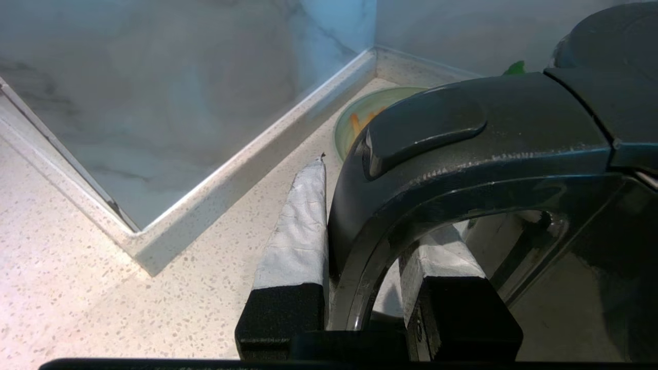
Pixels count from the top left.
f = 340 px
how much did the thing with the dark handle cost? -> can't tell its price from a photo.
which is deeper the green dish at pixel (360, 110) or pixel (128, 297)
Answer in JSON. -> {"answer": "green dish at pixel (360, 110)"}
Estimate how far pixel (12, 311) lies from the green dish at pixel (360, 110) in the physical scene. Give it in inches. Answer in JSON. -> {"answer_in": 17.1}
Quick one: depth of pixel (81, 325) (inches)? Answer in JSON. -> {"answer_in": 11.5}
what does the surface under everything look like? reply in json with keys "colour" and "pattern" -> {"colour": "off-white", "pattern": "speckled"}
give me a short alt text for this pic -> gripper at a dark handle on a speckled counter
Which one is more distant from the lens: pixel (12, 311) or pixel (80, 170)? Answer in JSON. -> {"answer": "pixel (12, 311)"}
